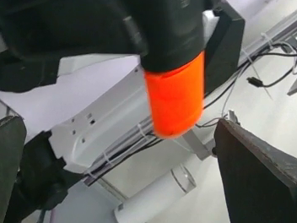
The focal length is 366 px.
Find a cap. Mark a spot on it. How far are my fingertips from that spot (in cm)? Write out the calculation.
Where the fingertips would meet: pixel (117, 124), depth ≈ 14.9 cm
Cap: pixel (174, 94), depth ≈ 12.9 cm
Ahead = object depth − fingertip depth = 12.9 − 14.9 = -2.0 cm
Right of the fingertips ≈ 2.1 cm
Down from the fingertips ≈ -1.3 cm
Distance = √(ahead² + right² + down²) = √((-2.0)² + 2.1² + (-1.3)²) = 3.2 cm
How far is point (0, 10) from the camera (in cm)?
15.7
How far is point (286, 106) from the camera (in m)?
1.251
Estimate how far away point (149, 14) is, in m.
0.110
